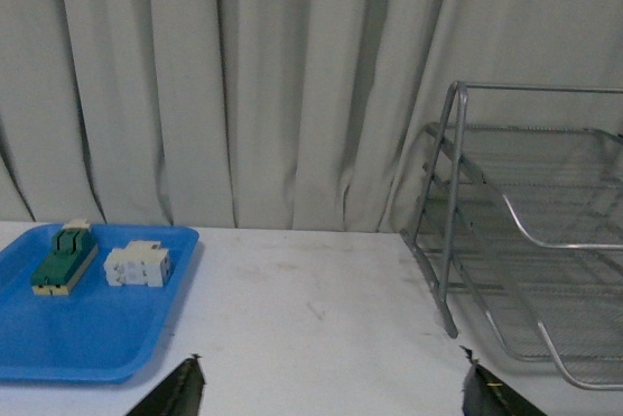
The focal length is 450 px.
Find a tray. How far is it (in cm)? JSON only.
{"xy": [7, 340], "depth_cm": 49.6}
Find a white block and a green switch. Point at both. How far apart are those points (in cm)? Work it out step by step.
White block: pixel (138, 266), depth ≈ 57.2 cm
Green switch: pixel (64, 259), depth ≈ 58.1 cm
Gap in the image plane ≈ 10.1 cm
Depth gap = 58.1 - 57.2 = 0.9 cm
Straight-line distance = sqrt(gap in the image plane^2 + depth gap^2) = sqrt(10.1^2 + 0.9^2) = 10.1 cm
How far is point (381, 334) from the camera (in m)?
0.522
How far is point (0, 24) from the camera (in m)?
0.568
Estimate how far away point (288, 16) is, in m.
0.565
